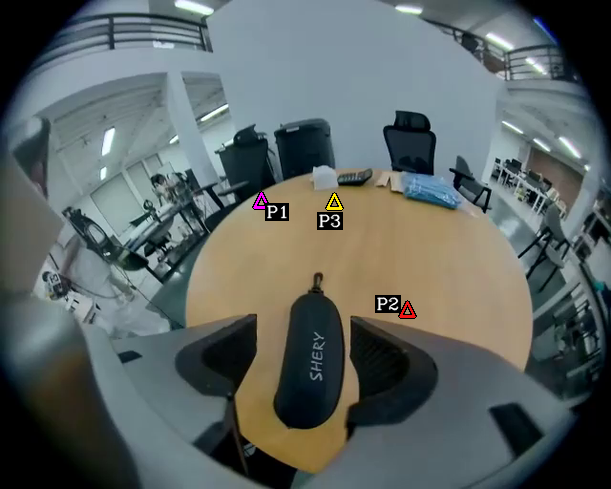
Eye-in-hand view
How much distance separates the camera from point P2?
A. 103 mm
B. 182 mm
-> B.
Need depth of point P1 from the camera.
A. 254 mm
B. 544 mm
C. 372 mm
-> B.
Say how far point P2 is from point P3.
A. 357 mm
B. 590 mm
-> A.
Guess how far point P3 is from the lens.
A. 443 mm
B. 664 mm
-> A.
